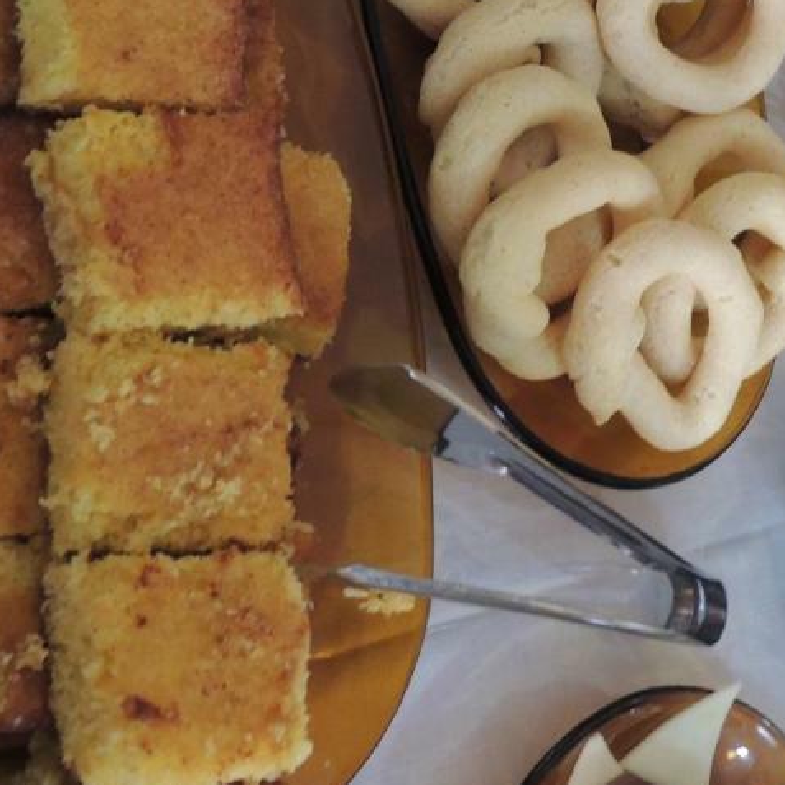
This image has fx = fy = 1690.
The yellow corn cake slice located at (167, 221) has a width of 7.4 cm.
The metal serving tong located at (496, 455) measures 4.6 cm across.
